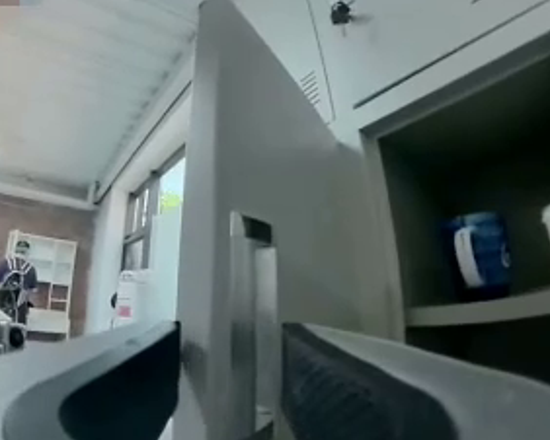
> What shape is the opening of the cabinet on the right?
The cabinet opening is rectangular, though it looks slanted from this angle.
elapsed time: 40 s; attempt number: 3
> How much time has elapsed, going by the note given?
40 seconds
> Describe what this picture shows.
A gripper's two dark-padded fingers are on either side of a metal handle on a grey cabinet door, with shelves to the right and a person by a white shelving unit in the background.
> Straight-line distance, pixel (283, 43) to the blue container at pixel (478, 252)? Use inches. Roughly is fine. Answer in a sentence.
The vector from pixel (283, 43) to the blue container at pixel (478, 252) has a length of 18 in.
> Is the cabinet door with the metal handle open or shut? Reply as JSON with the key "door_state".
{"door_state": "open"}
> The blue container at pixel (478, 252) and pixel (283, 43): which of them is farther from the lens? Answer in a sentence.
Given the blue container at pixel (478, 252) and pixel (283, 43), the farther one from the lens is pixel (283, 43).
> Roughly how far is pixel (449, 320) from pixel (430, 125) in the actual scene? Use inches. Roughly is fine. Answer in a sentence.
Measured point to point, pixel (449, 320) and pixel (430, 125) are 9 in apart.
